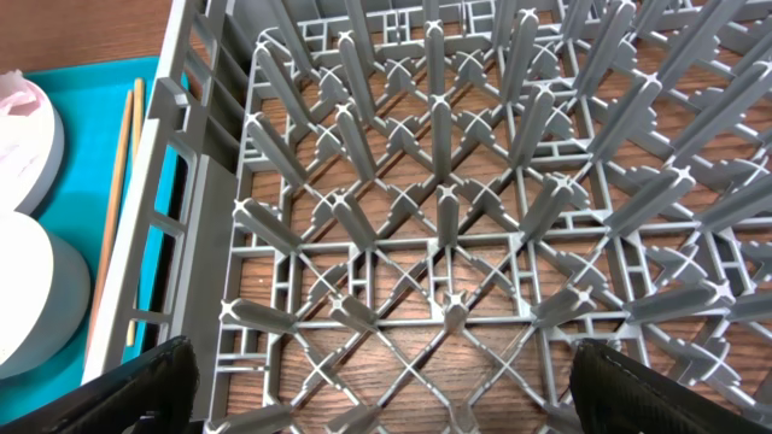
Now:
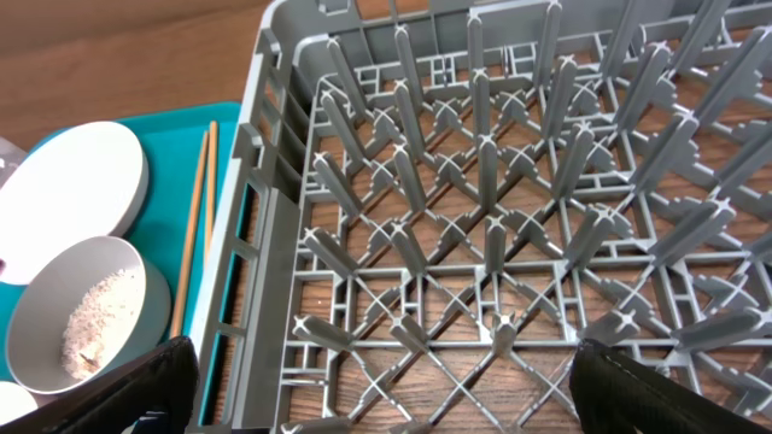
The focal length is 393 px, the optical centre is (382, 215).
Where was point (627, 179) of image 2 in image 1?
[585, 147]
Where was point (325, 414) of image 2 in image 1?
[265, 402]
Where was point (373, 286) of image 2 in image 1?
[319, 262]
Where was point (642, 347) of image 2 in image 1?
[594, 321]
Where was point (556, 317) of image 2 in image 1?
[510, 292]
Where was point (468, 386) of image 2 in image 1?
[419, 366]
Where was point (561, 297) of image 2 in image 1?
[516, 271]
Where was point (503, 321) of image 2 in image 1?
[454, 301]
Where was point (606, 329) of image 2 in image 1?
[561, 306]
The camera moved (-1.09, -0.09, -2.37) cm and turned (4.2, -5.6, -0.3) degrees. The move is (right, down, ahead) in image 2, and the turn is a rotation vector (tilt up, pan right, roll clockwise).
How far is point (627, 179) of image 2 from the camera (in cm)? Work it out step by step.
Same point in image 1: (585, 147)
Lens distortion: small
With the camera's turn undone = (585, 147) rotated by (-4.2, 5.6, 0.3) degrees = (634, 175)
Parallax in x = 634 - 627 = 7 px, too small to triangulate
Estimated depth ≈ 27.8 cm
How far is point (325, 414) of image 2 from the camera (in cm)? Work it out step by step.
Same point in image 1: (265, 402)
Lens distortion: small
With the camera's turn undone = (265, 402) rotated by (-4.2, 5.6, 0.3) degrees = (301, 433)
Parallax in x = 301 - 325 = -24 px
Pixels from centre = 301 - 382 = -81 px
Depth = (focal length × move right - pixels from centre × move ahead) / parallax = (393 × (-1.09) - (-81) × (-2.37)) / (-24) = (-428.37 - 191.97) / (-24) = -620.34 / (-24) = 25.8 cm
